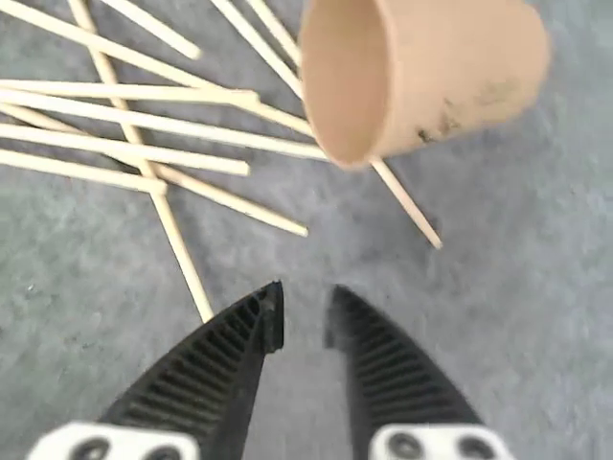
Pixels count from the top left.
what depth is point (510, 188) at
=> 24.1cm
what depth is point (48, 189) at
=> 19.5cm
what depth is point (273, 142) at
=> 20.7cm
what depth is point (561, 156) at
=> 24.5cm
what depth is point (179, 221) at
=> 20.9cm
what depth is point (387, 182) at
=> 22.7cm
